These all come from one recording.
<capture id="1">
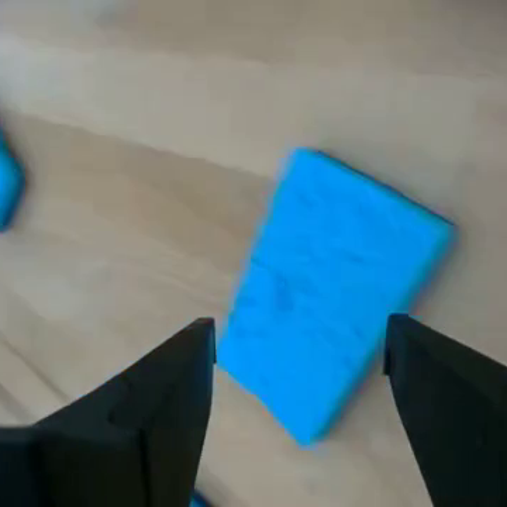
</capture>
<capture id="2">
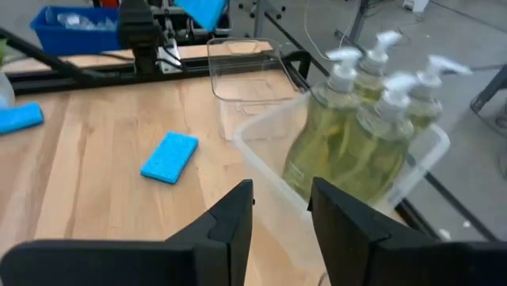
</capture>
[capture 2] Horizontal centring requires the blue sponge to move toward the right.
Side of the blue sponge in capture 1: right.
